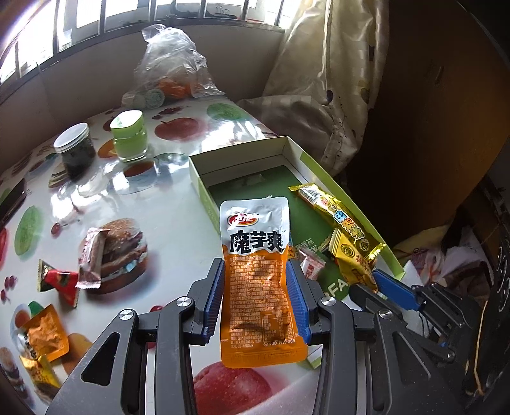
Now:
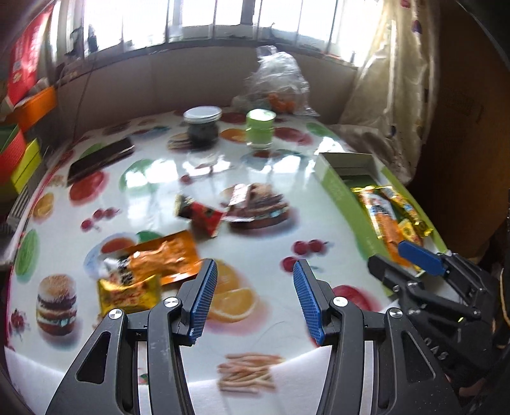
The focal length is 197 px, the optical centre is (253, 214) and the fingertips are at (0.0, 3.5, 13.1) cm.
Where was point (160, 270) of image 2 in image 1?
[47, 346]
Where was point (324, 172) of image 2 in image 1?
[198, 184]
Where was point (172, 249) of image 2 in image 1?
[47, 325]
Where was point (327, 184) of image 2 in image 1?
[203, 201]
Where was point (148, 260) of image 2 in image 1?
[37, 337]
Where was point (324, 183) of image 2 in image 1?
[201, 199]
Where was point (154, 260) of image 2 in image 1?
[40, 337]
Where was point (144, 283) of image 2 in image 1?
[39, 362]
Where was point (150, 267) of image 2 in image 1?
[40, 344]
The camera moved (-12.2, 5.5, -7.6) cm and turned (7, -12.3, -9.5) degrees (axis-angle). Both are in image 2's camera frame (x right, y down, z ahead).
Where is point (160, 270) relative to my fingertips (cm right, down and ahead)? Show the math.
Match in image 1: (47, 346)
Lens distortion: too large to triangulate
Depth by eye ≈ 18.0 cm
Right of the camera ≈ -9.6 cm
Down from the camera ≈ 5.7 cm
From the fingertips = (right, down, depth) - fingertips = (-9.6, 5.7, 18.0) - (0.0, 3.5, 13.1) = (-9.6, 2.2, 4.9) cm
Would closing now pinch that exact spot? no
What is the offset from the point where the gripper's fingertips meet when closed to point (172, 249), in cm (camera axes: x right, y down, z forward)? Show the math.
Match in image 1: (47, 325)
Lens distortion: too large to triangulate
Depth by eye ≈ 19.7 cm
Right of the camera ≈ -8.8 cm
Down from the camera ≈ 3.8 cm
From the fingertips = (right, down, depth) - fingertips = (-8.8, 3.8, 19.7) - (0.0, 3.5, 13.1) = (-8.8, 0.3, 6.6) cm
Would closing now pinch that exact spot? no
